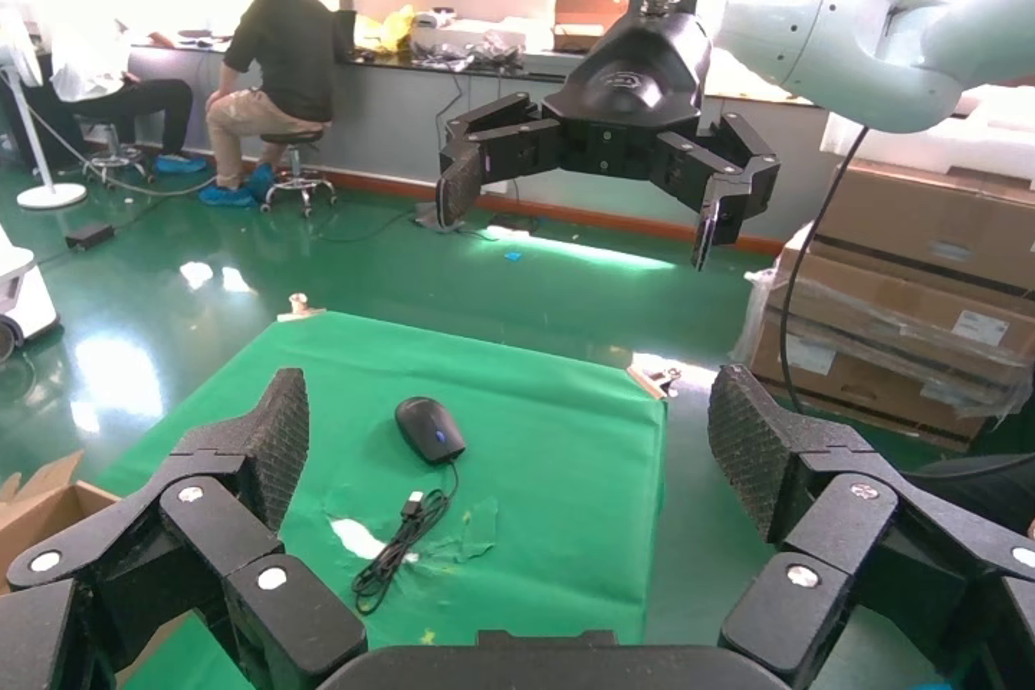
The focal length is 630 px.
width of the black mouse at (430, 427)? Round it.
Something like 6 cm.
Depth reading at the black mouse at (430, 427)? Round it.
The camera is 70 cm from the black mouse at (430, 427).
